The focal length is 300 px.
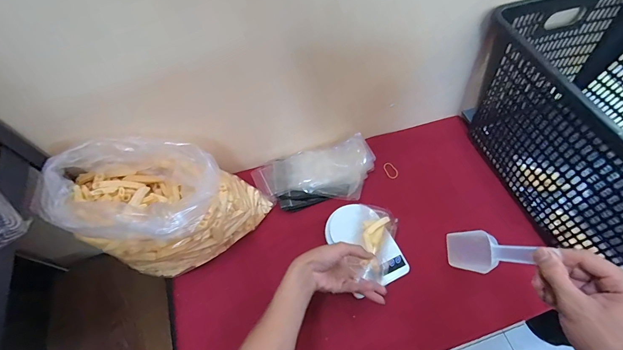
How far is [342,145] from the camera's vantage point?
2.460 feet

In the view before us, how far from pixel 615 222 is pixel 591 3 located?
48.6 centimetres

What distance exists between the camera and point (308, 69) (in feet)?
2.305

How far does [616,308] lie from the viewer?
0.894 feet

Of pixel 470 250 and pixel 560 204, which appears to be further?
pixel 560 204

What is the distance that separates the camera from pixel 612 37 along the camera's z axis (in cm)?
67.8

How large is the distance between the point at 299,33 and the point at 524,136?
0.513 m

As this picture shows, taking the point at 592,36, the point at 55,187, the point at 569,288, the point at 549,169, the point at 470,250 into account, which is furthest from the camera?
the point at 592,36

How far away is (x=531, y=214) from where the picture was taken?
63.3 cm

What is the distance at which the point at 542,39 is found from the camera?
0.633 metres

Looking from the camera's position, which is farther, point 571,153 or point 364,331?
point 364,331

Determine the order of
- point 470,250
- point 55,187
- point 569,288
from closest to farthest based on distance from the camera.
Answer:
point 569,288
point 470,250
point 55,187

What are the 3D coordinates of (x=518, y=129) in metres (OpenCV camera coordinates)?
(0.411, -0.091, 0.584)

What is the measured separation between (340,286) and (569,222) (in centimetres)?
43.7

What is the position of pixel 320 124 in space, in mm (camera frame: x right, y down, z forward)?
(23, -127, 748)

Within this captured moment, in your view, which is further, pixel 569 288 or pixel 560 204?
pixel 560 204

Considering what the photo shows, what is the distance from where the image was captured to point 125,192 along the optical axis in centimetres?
58.0

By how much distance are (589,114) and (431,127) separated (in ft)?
1.258

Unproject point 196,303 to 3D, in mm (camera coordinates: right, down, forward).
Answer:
(-230, 258, 604)

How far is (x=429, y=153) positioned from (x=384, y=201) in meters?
0.186

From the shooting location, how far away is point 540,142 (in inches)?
20.98

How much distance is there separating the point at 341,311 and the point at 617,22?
0.881 m

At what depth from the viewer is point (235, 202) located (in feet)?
1.917
